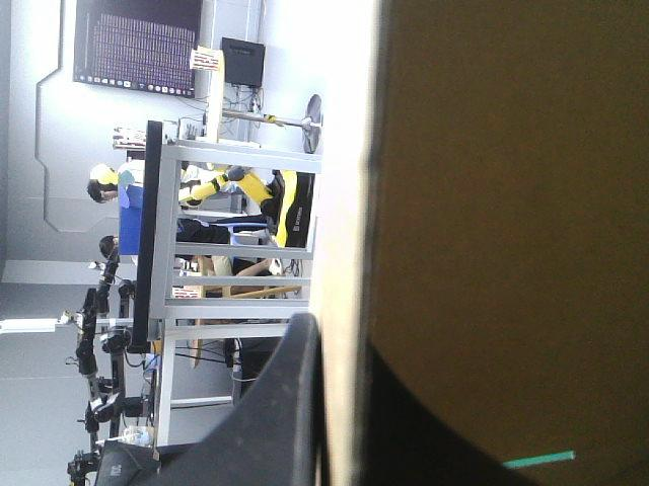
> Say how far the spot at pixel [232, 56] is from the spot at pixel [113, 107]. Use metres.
1.64
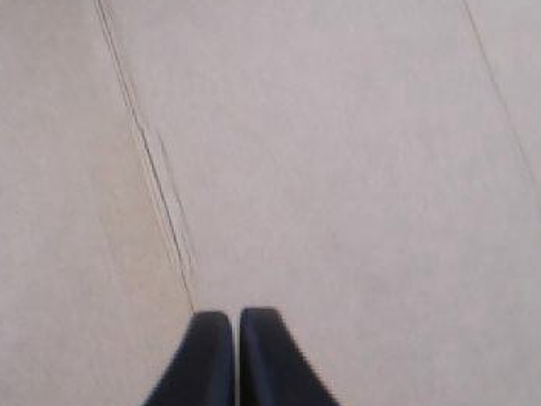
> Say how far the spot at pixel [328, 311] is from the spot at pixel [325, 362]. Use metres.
0.02
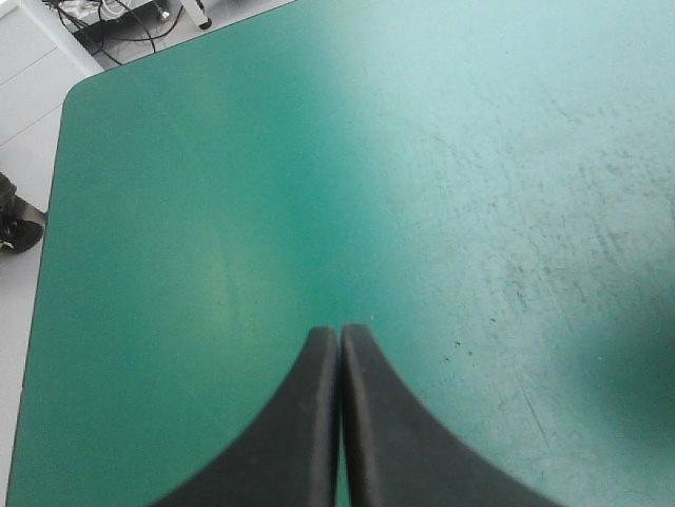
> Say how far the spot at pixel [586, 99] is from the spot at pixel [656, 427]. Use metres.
0.25
